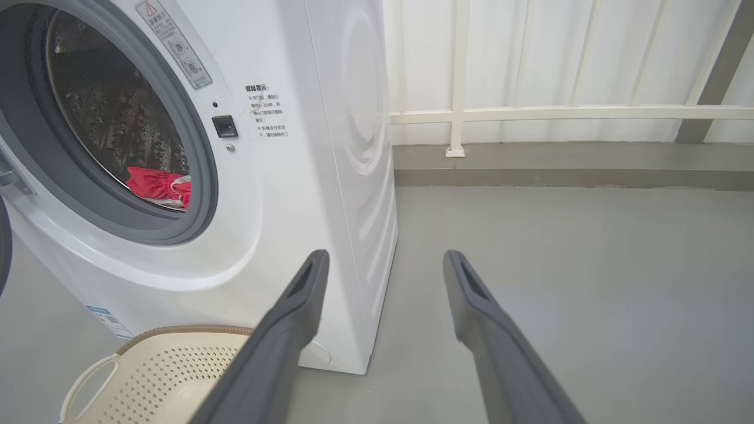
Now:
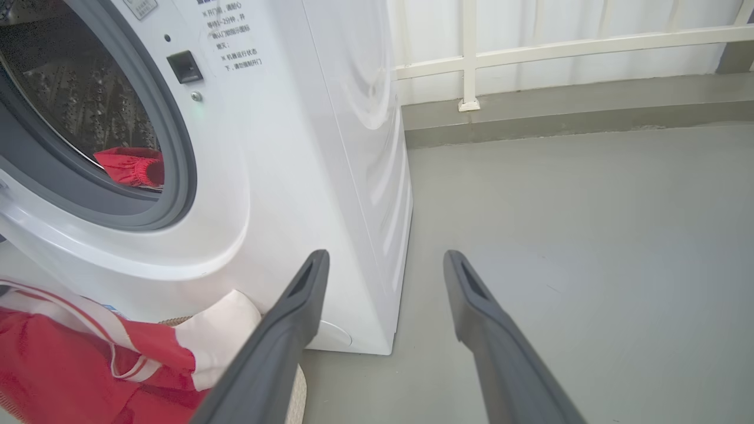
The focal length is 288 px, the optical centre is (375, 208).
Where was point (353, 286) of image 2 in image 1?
[337, 307]
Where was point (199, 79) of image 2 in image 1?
[235, 136]
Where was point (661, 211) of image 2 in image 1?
[615, 262]
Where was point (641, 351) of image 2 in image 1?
[585, 385]
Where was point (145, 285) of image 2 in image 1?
[149, 293]
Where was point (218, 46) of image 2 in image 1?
[256, 120]
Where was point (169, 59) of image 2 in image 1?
[214, 119]
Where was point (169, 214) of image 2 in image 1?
[187, 232]
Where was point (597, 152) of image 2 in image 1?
[565, 205]
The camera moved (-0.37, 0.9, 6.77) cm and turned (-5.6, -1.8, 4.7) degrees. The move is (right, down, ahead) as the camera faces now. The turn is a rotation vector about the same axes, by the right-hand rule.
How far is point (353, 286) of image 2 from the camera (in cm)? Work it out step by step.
Same point in image 1: (337, 307)
Lens distortion: small
Corrected for the turn = (337, 307) rotated by (5.6, 1.8, -4.7) degrees = (354, 279)
Shift in y = 279 - 286 = -7 px, too small to triangulate
Depth by eye ≈ 32.0 cm
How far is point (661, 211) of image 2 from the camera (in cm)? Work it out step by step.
Same point in image 1: (615, 262)
Lens distortion: too large to triangulate
Depth by eye ≈ 54.3 cm
